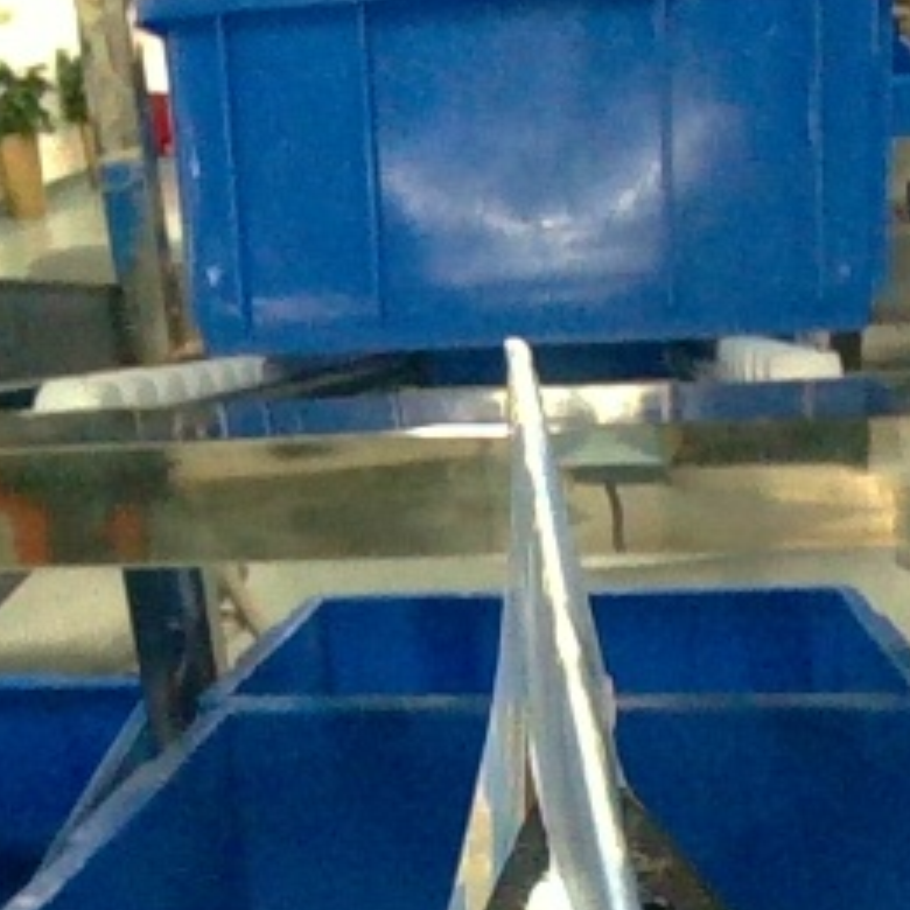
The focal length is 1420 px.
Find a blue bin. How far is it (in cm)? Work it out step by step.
Location: (439, 155)
Edge pixels: (180, 174), (885, 128)
Apparent span = sqrt((885 - 180)^2 + (174 - 128)^2) = 706 px
True span: about 32.5 cm
Distance from the camera = focal length * true span / apparent span = 1420 * 32.5 / 706 = 65.4 cm
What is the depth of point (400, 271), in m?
0.664
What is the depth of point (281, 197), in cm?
66.4
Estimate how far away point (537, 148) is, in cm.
64.2
